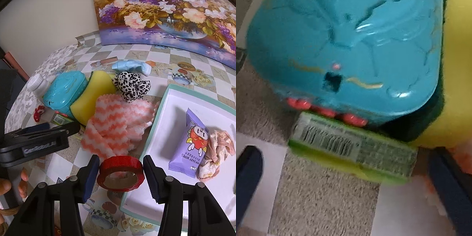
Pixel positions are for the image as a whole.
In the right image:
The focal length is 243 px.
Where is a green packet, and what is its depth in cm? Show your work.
Pixel: (350, 148)
Opposite edges: (345, 172), (360, 128)
Span in the image = √((360 − 345)² + (172 − 128)²) = 46 px
True span ≈ 2.3 cm
Distance = focal length × true span ÷ span in the image = 243 × 2.3 ÷ 46 = 12.2 cm
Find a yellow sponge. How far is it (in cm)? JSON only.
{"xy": [460, 69], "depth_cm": 10.9}
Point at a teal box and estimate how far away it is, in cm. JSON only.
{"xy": [345, 35], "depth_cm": 8.8}
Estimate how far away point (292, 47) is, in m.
0.086
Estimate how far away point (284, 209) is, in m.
0.139
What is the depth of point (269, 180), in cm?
14.4
